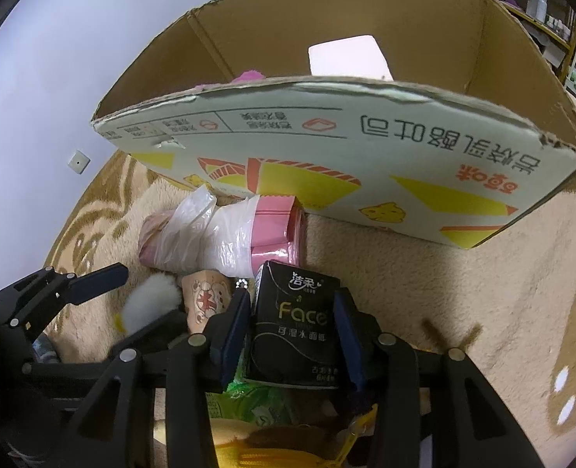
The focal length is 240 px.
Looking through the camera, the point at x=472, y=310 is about 11 centimeters away.
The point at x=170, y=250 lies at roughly 15 centimeters from the camera.
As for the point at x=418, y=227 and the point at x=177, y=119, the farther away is the point at x=418, y=227.
